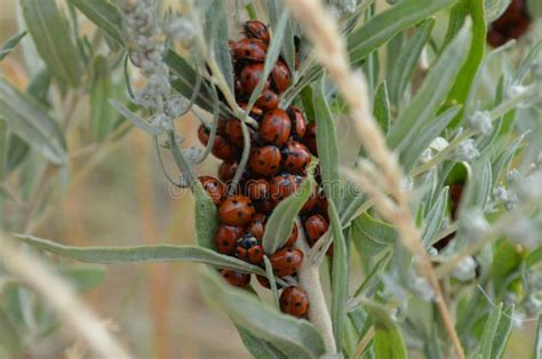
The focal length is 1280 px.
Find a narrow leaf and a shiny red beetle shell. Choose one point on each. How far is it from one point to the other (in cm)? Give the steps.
Narrow leaf: at (142, 254), depth ≈ 21.8 cm
Shiny red beetle shell: at (237, 210), depth ≈ 22.7 cm
Gap across the image ≈ 1.7 cm
Depth gap = 22.7 - 21.8 = 0.9 cm
Distance = √(gap across the image² + depth gap²) = √(1.7² + 0.9²) = 1.9 cm
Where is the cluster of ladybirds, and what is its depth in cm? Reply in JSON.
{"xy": [262, 172], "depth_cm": 22.9}
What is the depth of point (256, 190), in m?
0.23
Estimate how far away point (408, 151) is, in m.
0.21
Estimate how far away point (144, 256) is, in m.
0.22
